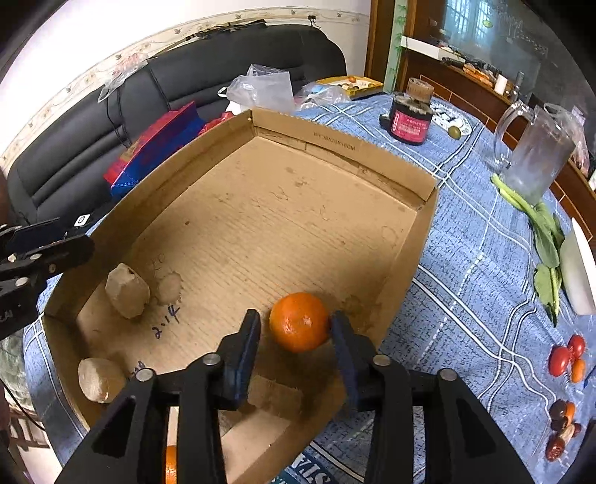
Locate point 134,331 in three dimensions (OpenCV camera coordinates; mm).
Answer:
(-118, 55, 131)

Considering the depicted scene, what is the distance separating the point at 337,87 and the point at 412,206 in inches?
31.24

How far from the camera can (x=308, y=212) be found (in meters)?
0.178

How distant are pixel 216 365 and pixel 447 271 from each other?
0.177m

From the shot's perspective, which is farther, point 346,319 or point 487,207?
point 487,207

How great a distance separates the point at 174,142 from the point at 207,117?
341mm

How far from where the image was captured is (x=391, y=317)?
10.5 cm

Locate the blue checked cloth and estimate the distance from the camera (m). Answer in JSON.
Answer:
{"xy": [466, 261], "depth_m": 0.157}

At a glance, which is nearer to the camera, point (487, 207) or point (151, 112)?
point (487, 207)

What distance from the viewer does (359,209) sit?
0.587 feet

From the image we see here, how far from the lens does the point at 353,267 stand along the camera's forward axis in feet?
0.507

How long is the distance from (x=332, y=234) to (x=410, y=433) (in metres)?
0.141

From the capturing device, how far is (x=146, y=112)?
0.613 meters

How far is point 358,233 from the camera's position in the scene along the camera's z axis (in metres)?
0.168

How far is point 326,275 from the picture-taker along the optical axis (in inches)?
5.98

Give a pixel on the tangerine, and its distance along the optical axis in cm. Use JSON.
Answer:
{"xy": [300, 322], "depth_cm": 11.1}

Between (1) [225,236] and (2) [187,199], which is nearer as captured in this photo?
(1) [225,236]

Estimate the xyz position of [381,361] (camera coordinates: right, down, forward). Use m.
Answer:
(0.032, 0.039, 0.074)

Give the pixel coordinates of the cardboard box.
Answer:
(421, 223)

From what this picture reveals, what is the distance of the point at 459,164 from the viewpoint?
233 mm
